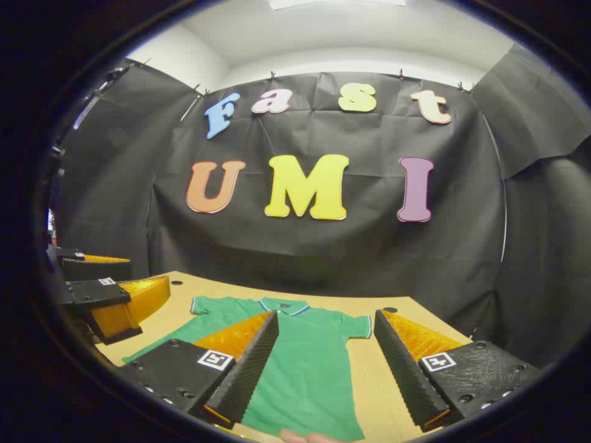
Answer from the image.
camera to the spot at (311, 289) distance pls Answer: 80.4 centimeters.
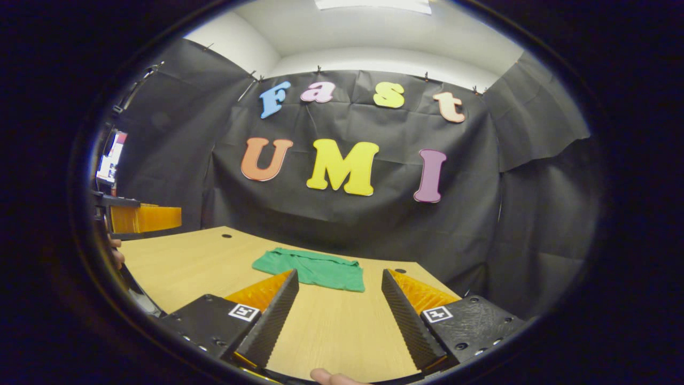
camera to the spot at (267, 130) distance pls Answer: 93.8 centimeters.
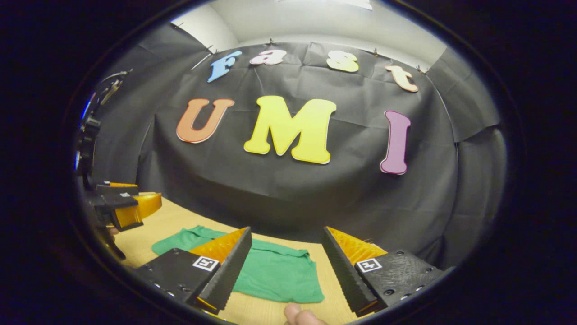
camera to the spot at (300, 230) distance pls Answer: 51.8 centimeters.
